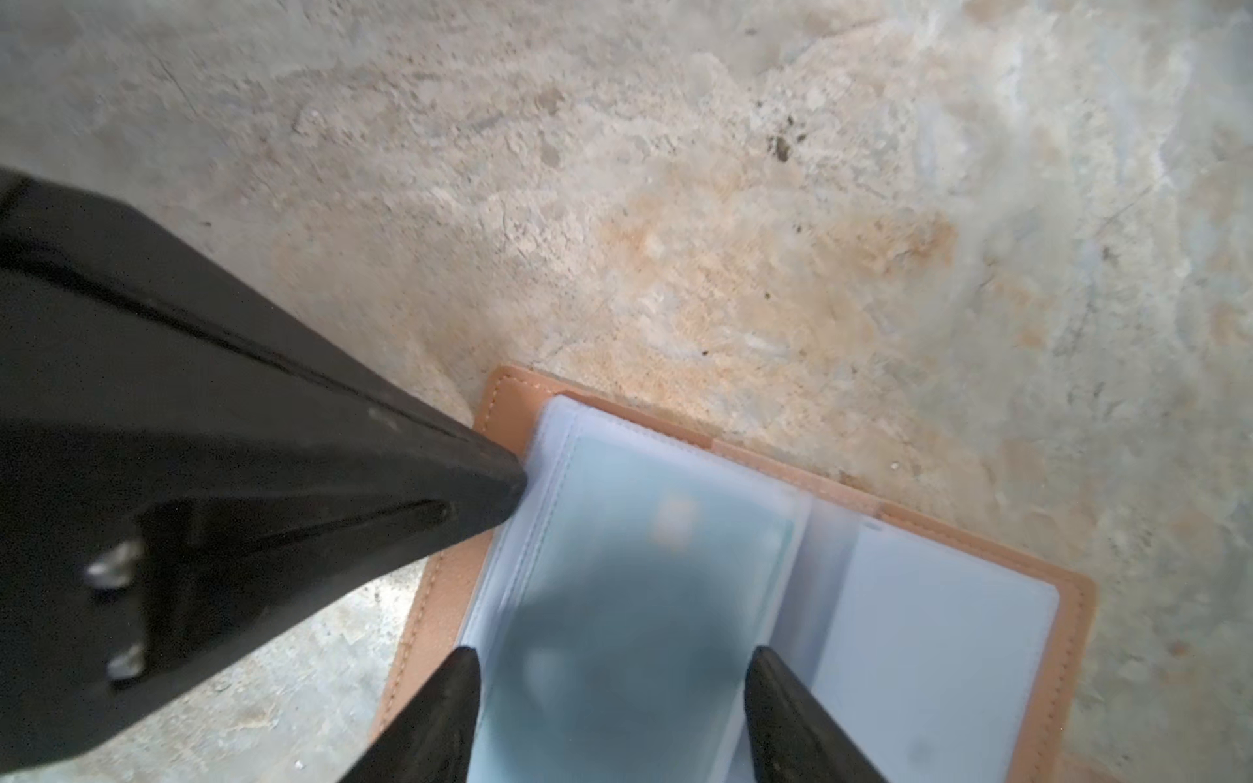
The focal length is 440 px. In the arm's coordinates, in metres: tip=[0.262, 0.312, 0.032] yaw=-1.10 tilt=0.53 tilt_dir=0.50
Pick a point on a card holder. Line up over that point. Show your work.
Card holder: pixel (1077, 611)
Going straight down, the gripper lands at: (599, 658)
Offset right in the picture ≈ 0.119 m
Offset up in the picture ≈ 0.008 m
Picture right, in the arm's axes = (cos(yaw), sin(yaw)) = (cos(-1.10), sin(-1.10)) = (0.454, -0.891)
Picture up, in the arm's axes = (-sin(yaw), cos(yaw)) = (0.891, 0.454)
Move = offset right × picture right + offset up × picture up = 0.119 × (0.454, -0.891) + 0.008 × (0.891, 0.454) = (0.061, -0.102) m
Target = tip + move = (0.262, 0.312) + (0.061, -0.102) = (0.323, 0.210) m
Distance to move = √(0.061² + (-0.102)²) = 0.119 m
Lined up already (within 0.02 m)? 0.119 ≥ 0.02, so no
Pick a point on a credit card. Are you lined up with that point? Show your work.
Credit card: pixel (651, 542)
Going straight down, the gripper lands at: (599, 658)
Offset right in the picture ≈ 0.012 m
Offset up in the picture ≈ 0.025 m
Picture right, in the arm's axes = (cos(yaw), sin(yaw)) = (cos(-1.10), sin(-1.10)) = (0.454, -0.891)
Picture up, in the arm's axes = (-sin(yaw), cos(yaw)) = (0.891, 0.454)
Move = offset right × picture right + offset up × picture up = 0.012 × (0.454, -0.891) + 0.025 × (0.891, 0.454) = (0.028, 0.001) m
Target = tip + move = (0.262, 0.312) + (0.028, 0.001) = (0.290, 0.313) m
Distance to move = √(0.028² + 0.001²) = 0.028 m
Lined up (within 0.02 m)? 0.028 ≥ 0.02, so no
